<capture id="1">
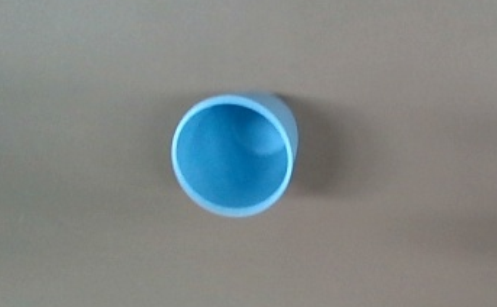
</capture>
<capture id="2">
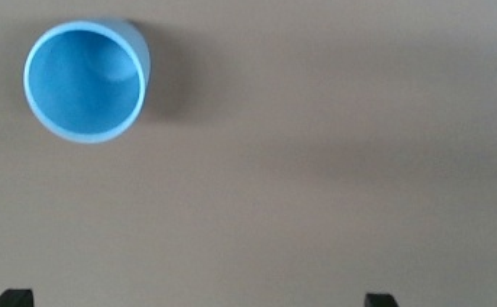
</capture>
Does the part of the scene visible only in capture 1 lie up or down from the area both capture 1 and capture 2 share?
up
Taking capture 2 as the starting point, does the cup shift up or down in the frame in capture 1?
down
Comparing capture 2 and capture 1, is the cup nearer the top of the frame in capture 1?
no
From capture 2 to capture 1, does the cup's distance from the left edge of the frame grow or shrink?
grow
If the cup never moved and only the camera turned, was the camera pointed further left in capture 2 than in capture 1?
no
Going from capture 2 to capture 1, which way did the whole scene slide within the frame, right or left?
right
